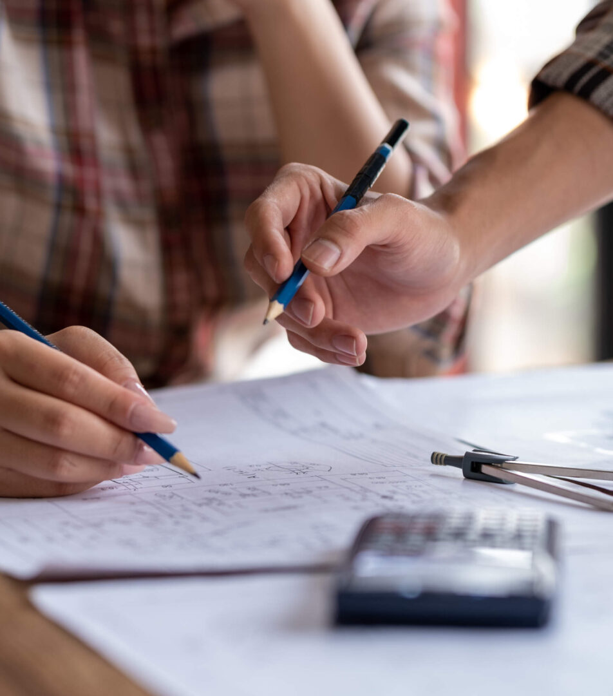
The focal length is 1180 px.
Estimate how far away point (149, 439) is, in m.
0.534
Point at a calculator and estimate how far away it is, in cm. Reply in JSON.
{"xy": [451, 569], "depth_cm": 42.7}
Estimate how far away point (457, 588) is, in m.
0.420
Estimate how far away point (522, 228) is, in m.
0.744
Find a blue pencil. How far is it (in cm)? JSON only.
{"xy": [342, 205], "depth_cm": 63.4}
